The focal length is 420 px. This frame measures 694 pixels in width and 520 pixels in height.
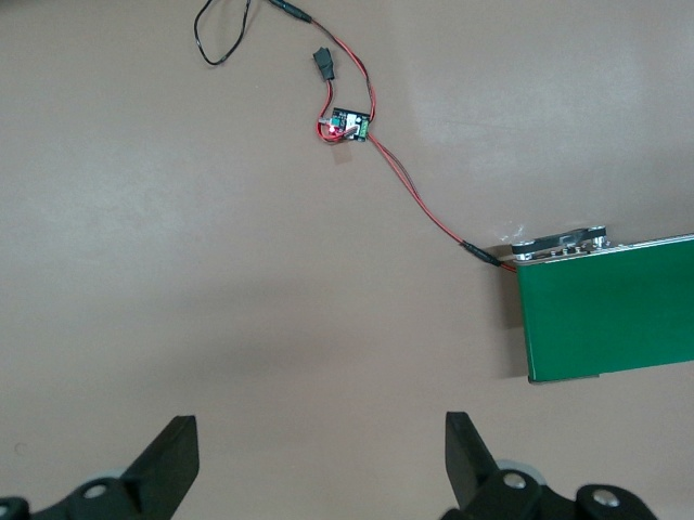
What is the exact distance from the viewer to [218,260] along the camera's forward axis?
1.949 ft

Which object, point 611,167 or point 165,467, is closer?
point 165,467

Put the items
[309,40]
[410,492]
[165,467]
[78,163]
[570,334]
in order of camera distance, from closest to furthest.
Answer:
[165,467] → [570,334] → [309,40] → [78,163] → [410,492]

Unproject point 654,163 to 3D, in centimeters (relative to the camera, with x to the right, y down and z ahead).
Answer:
(38.9, -13.0, 53.3)

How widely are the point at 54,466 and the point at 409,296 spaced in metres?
0.63

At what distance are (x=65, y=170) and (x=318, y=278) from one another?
38.9 cm

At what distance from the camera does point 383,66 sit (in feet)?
1.76

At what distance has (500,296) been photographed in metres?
0.57

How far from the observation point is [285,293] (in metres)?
0.59

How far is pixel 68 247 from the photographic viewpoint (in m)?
0.61

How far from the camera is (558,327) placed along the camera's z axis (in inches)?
19.93

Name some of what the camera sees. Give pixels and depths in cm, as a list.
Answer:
- small circuit board (349, 126): 54.2 cm

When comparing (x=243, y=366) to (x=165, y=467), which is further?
(x=243, y=366)

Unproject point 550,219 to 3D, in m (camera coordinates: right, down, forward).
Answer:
(0.264, -0.060, 0.553)

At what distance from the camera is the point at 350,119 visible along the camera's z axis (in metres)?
0.54

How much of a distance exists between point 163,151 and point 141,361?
31.1 centimetres

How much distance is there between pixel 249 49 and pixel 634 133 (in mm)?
506

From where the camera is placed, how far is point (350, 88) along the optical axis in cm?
54.5
